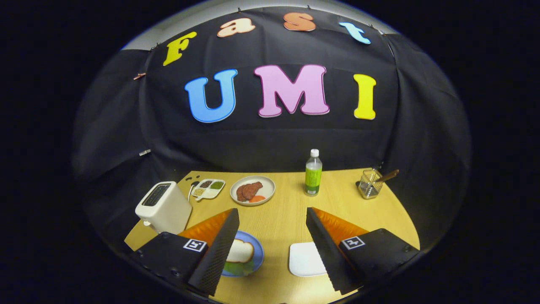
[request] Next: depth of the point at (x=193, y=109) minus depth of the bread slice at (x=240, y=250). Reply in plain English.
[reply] Along the viewing axis, the point at (x=193, y=109) lies beyond the bread slice at (x=240, y=250) by 362 millimeters.
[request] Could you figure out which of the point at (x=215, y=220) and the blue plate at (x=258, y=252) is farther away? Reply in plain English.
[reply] As for the point at (x=215, y=220) and the blue plate at (x=258, y=252), the farther away is the blue plate at (x=258, y=252).
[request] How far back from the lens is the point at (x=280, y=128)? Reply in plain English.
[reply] The z-distance from the camera to the point at (x=280, y=128) is 676 millimeters.
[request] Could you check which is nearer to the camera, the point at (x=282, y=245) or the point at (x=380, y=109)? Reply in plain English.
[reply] Comparing the point at (x=282, y=245) and the point at (x=380, y=109), the smaller distance from the camera belongs to the point at (x=282, y=245).
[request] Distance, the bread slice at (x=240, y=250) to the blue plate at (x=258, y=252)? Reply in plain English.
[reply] The distance of the bread slice at (x=240, y=250) from the blue plate at (x=258, y=252) is about 54 millimeters.
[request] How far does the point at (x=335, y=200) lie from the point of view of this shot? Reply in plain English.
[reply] Judging by eye, the point at (x=335, y=200) is 493 millimeters from the camera.
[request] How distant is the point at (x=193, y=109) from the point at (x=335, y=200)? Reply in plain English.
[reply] Taking depth into account, the point at (x=335, y=200) and the point at (x=193, y=109) are 890 millimeters apart.
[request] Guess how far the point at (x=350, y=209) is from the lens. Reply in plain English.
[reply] The distance from the camera to the point at (x=350, y=209) is 430 millimeters.
